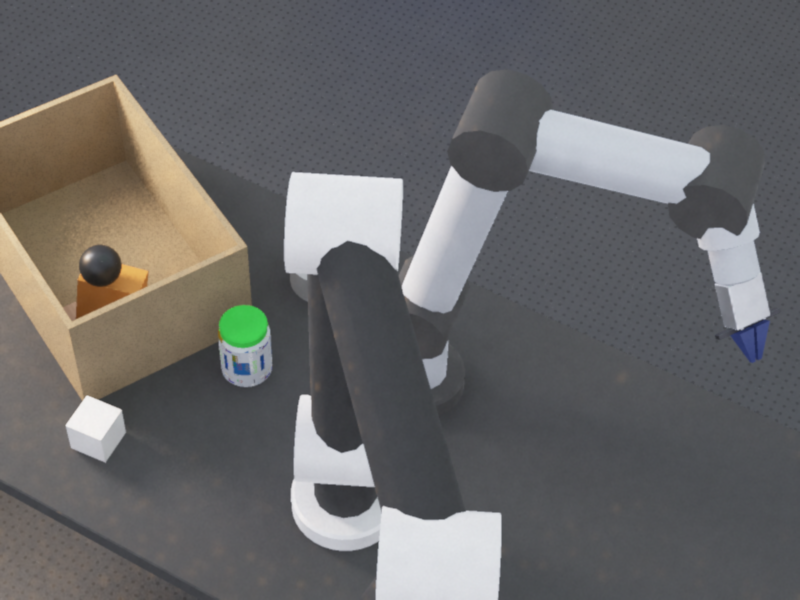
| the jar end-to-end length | 11 cm. |
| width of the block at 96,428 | 7 cm. |
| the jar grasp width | 7 cm. |
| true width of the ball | 5 cm. |
